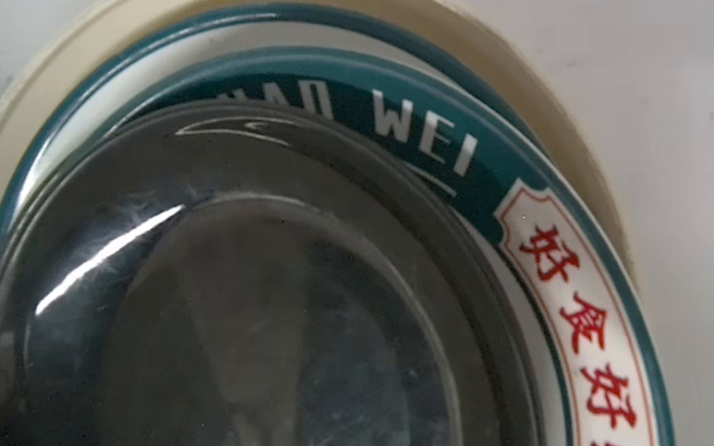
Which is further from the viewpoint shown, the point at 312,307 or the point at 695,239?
the point at 695,239

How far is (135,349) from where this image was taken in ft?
0.521

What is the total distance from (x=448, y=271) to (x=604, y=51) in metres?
0.096

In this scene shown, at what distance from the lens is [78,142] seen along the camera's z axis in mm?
171

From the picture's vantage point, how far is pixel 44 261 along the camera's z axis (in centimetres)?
16.1

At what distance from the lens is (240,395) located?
0.153 m

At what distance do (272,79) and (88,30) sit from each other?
0.061m

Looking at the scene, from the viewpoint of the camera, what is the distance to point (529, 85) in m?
0.139

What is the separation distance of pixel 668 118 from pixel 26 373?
0.584 ft

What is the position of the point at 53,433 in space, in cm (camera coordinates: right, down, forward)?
(-6.5, 4.3, 16.3)

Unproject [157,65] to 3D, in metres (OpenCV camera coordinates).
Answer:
(-0.047, -0.038, 0.166)

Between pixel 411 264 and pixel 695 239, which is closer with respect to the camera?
pixel 411 264

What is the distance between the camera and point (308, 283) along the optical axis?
14.6cm

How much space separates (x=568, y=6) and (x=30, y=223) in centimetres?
15.5

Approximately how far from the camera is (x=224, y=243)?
15.1 cm

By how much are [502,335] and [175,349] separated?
0.075 meters

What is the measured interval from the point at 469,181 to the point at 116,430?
3.77 inches

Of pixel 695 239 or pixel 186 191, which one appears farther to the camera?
pixel 695 239

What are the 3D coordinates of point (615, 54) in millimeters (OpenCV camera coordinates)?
(82, -50, 180)

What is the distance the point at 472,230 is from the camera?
0.137 meters

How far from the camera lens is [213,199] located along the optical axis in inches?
5.93
